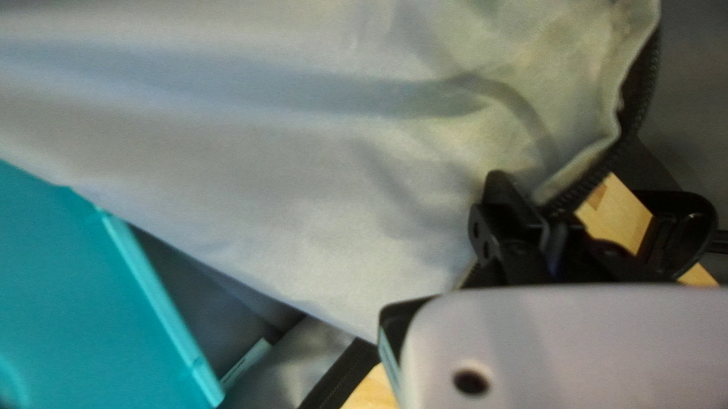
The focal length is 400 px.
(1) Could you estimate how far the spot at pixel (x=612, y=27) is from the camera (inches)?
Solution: 6.1 inches.
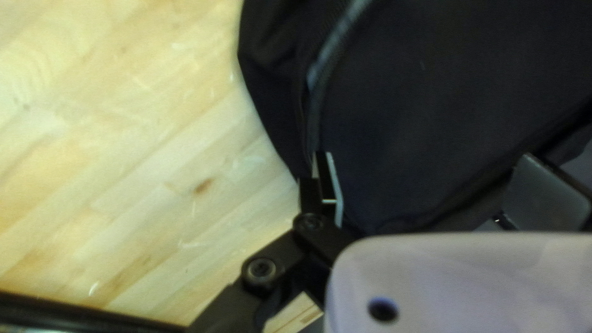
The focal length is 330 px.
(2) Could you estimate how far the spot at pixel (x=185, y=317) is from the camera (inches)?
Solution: 17.4 inches.
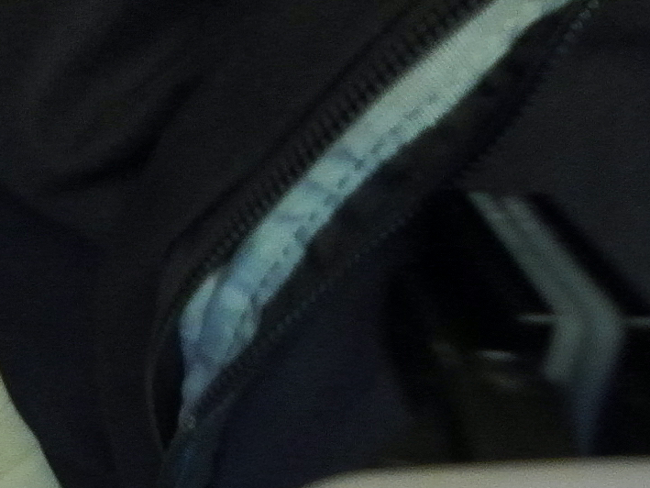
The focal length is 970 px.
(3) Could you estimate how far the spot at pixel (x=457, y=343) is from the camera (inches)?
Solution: 5.2 inches.
